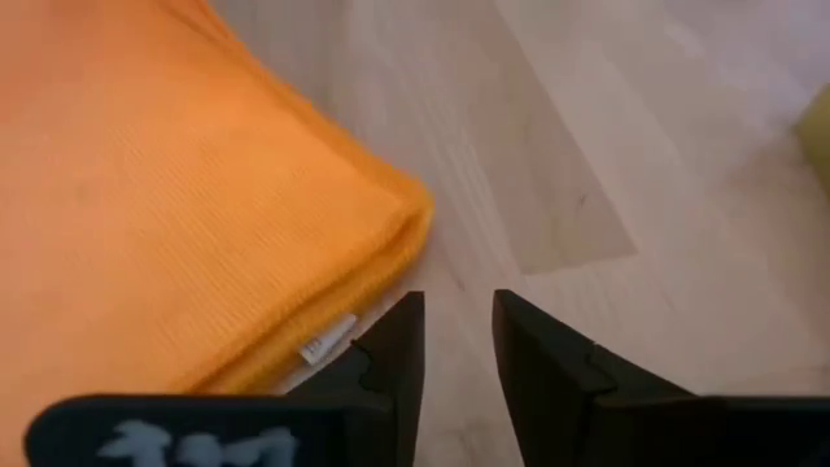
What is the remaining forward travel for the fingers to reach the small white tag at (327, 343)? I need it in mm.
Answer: 17 millimetres more.
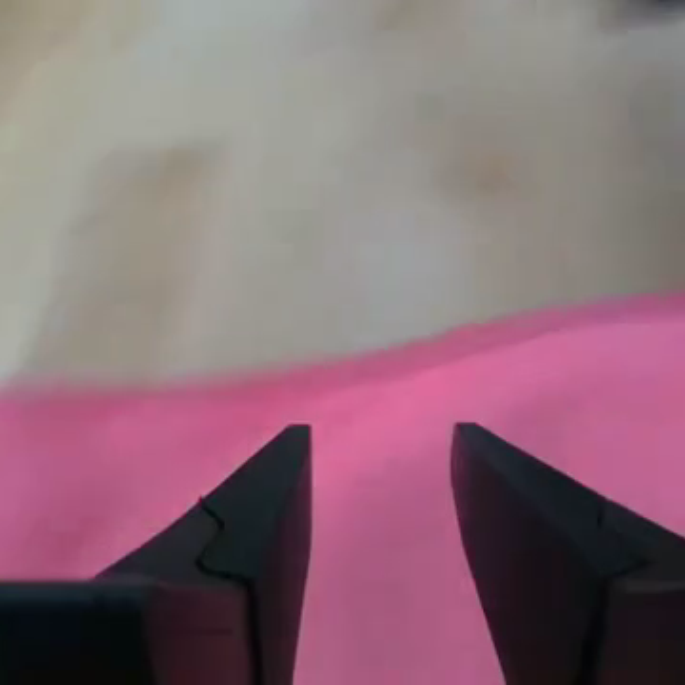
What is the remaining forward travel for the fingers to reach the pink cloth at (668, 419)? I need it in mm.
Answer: 34 millimetres more.
